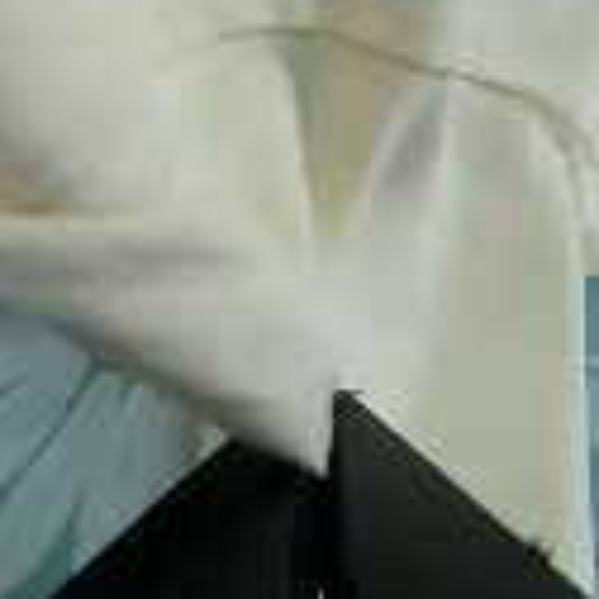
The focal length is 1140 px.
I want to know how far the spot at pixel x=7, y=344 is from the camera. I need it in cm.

17.4

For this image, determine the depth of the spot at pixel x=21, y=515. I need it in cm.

19.1

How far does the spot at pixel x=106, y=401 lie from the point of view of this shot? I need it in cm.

19.3

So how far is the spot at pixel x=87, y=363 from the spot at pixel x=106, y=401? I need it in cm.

1.0

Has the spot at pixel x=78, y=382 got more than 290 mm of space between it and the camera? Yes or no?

No.

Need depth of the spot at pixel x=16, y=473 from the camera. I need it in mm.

187

